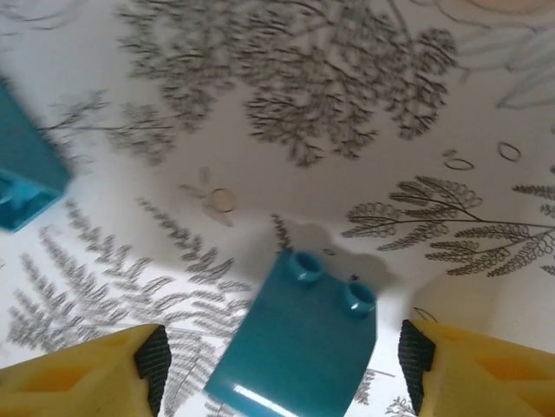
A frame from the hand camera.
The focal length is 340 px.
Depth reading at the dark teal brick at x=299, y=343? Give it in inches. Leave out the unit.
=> 3.1
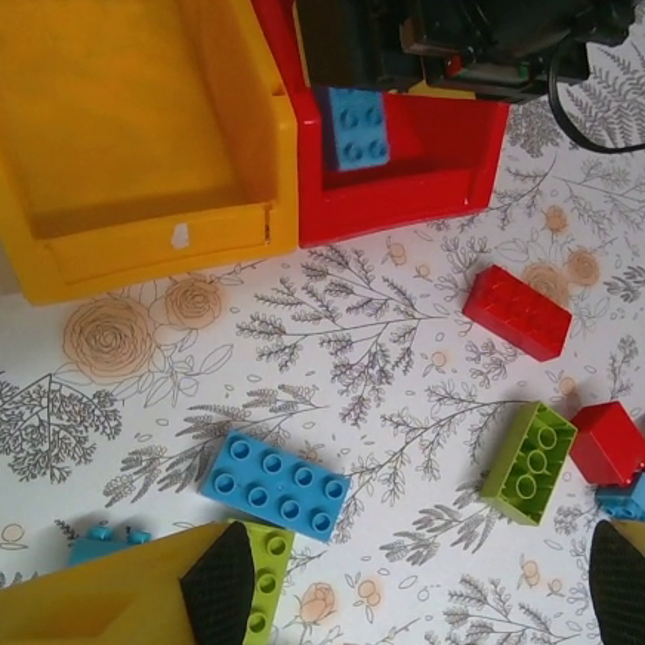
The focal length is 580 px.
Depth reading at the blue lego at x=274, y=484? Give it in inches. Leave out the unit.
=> 10.5
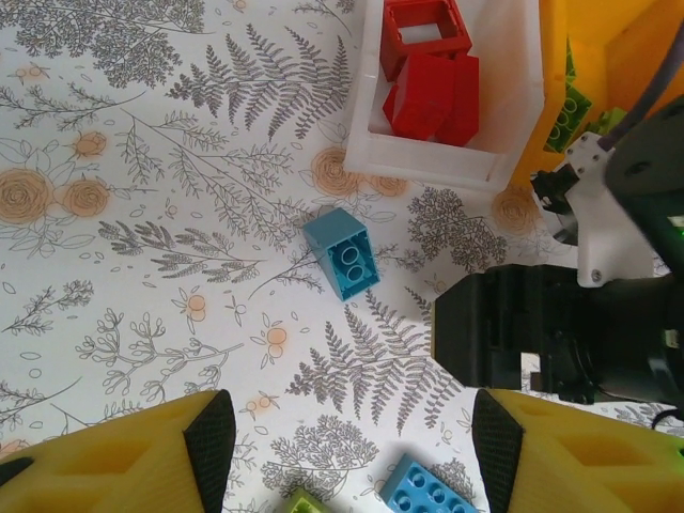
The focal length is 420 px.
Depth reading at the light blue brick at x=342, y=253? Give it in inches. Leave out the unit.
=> 10.7
